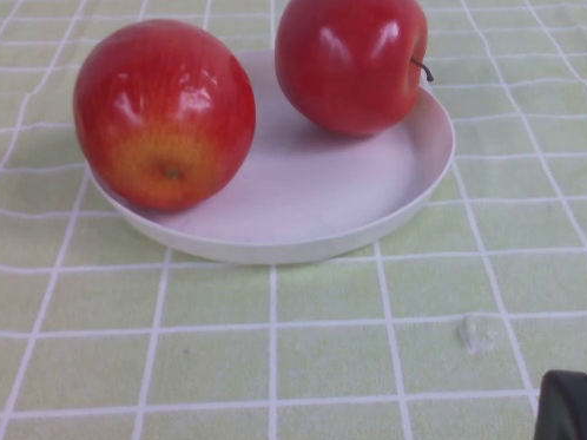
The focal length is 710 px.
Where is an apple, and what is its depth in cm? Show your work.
Pixel: (165, 99)
Edges: (112, 34), (216, 191)
Apparent span = sqrt((216 - 112)^2 + (191 - 34)^2) = 188 px
Real span: about 8.0 cm
Distance = focal length * real span / apparent span = 710 * 8.0 / 188 = 30.2 cm
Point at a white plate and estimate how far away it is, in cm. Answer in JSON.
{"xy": [314, 194], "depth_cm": 36.2}
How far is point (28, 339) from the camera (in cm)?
29.5
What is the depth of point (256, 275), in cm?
32.3
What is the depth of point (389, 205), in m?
0.353
